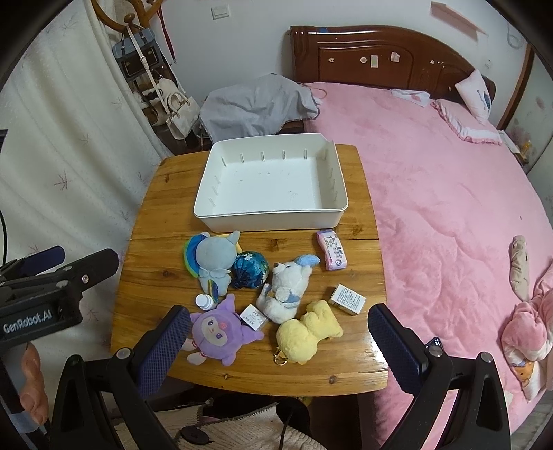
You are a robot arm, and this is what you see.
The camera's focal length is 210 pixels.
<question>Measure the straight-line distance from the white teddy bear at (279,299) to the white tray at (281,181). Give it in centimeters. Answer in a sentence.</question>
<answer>That's roughly 31.0cm.</answer>
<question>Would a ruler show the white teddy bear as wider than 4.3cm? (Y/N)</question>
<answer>Y</answer>
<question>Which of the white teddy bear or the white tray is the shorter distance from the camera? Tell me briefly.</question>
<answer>The white teddy bear.</answer>
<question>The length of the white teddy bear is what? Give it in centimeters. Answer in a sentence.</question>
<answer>It's 12.2cm long.</answer>
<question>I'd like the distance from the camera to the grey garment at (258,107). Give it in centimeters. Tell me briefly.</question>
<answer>Close to 82.3cm.</answer>
